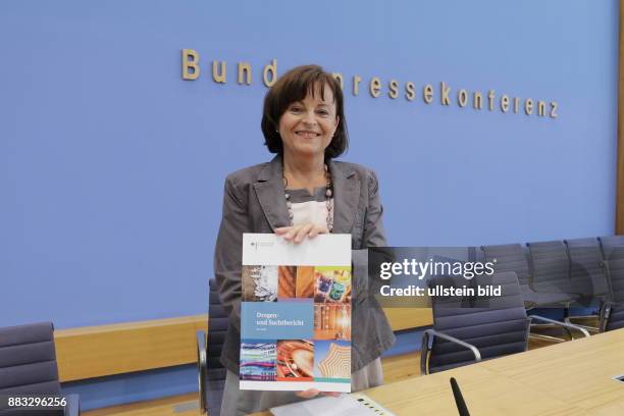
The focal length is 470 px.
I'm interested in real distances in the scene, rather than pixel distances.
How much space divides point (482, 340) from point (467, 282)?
1.11m

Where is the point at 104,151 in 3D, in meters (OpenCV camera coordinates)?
(-1.27, -0.35, 2.90)

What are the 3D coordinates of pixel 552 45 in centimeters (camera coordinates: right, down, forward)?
(253, -171, 498)

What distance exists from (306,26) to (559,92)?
3118 mm

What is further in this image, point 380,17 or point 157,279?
point 380,17

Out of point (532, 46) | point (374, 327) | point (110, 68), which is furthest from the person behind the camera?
point (532, 46)

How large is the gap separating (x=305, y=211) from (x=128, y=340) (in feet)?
6.64

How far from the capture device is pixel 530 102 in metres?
4.83

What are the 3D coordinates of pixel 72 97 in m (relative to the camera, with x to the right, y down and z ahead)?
(-1.42, -0.66, 2.81)

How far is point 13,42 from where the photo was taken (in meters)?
2.66

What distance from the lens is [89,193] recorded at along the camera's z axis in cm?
288

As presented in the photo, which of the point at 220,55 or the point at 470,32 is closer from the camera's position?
the point at 220,55

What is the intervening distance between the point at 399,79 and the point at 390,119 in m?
0.36

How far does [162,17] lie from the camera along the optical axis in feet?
9.88

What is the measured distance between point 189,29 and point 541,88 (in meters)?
3.69

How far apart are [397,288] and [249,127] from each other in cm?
227

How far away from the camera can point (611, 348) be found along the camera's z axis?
1930 millimetres

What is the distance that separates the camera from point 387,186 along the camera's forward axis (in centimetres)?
397

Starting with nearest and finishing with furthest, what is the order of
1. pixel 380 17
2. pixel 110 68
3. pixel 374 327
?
pixel 374 327 < pixel 110 68 < pixel 380 17

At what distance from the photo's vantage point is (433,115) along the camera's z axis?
4.19 metres

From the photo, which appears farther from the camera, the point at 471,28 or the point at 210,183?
the point at 471,28

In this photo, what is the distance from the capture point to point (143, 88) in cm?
298

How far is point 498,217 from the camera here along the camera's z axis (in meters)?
4.65
